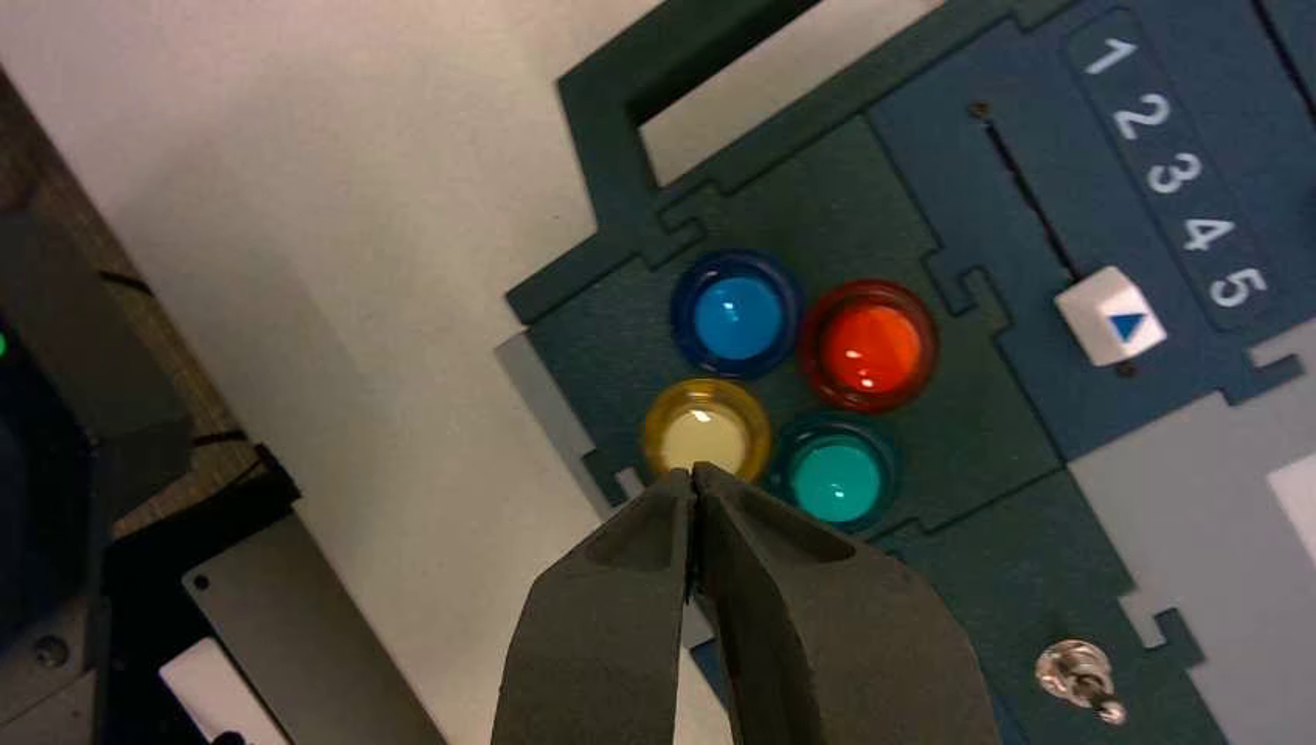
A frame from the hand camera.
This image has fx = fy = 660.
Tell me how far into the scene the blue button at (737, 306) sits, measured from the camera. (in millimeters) About 159 mm.
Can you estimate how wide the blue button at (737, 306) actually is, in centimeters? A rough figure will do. The blue button at (737, 306): about 2 cm.
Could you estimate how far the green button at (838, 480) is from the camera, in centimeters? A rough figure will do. 16 cm, roughly.
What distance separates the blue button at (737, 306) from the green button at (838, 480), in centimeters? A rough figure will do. It's about 5 cm.
